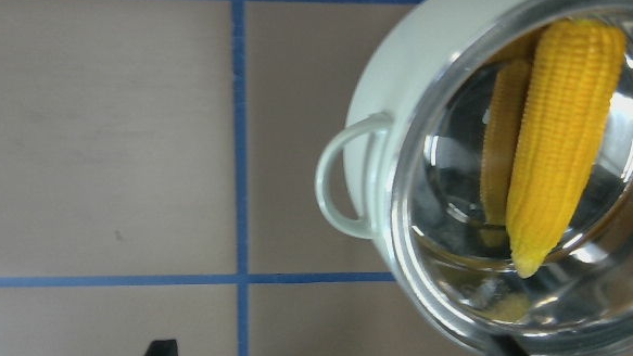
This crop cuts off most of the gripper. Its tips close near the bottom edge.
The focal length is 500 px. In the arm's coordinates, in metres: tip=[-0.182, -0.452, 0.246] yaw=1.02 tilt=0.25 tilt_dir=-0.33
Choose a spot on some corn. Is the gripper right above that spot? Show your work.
Corn: pixel (579, 59)
Spot straight below the gripper: (286, 134)
Gap right in the image ≈ 0.164 m
Gap up in the image ≈ 0.069 m
Image right, in the arm's axes = (cos(yaw), sin(yaw)) = (cos(1.02), sin(1.02)) = (0.523, 0.852)
Image up, in the arm's axes = (-sin(yaw), cos(yaw)) = (-0.852, 0.523)
Move = gap right × image right + gap up × image up = 0.164 × (0.523, 0.852) + 0.069 × (-0.852, 0.523) = (0.027, 0.176) m
Target = tip + move = (-0.182, -0.452) + (0.027, 0.176) = (-0.155, -0.276) m
Distance to move = √(0.027² + 0.176²) = 0.178 m
Lined up (within 0.02 m)? 0.178 ≥ 0.02, so no
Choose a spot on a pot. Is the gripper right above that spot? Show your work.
Pot: pixel (409, 145)
Spot straight below the gripper: (286, 134)
Gap right in the image ≈ 0.059 m
Gap up in the image ≈ 0.029 m (as if seen from straight overhead; perspective puts the point's pixel below the landing spot)
Image right, in the arm's axes = (cos(yaw), sin(yaw)) = (cos(1.02), sin(1.02)) = (0.523, 0.852)
Image up, in the arm's axes = (-sin(yaw), cos(yaw)) = (-0.852, 0.523)
Move = gap right × image right + gap up × image up = 0.059 × (0.523, 0.852) + 0.029 × (-0.852, 0.523) = (0.006, 0.065) m
Target = tip + move = (-0.182, -0.452) + (0.006, 0.065) = (-0.176, -0.387) m
Distance to move = √(0.006² + 0.065²) = 0.065 m
Lined up (within 0.02 m)? 0.065 ≥ 0.02, so no
